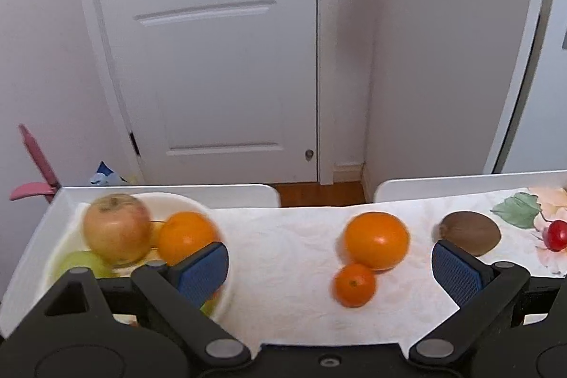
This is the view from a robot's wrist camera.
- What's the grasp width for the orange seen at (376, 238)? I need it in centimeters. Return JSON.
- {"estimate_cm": 5.8}
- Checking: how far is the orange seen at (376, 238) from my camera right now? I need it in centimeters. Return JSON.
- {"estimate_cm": 30.4}
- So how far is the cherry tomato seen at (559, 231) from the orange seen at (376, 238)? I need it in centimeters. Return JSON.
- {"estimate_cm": 21.7}
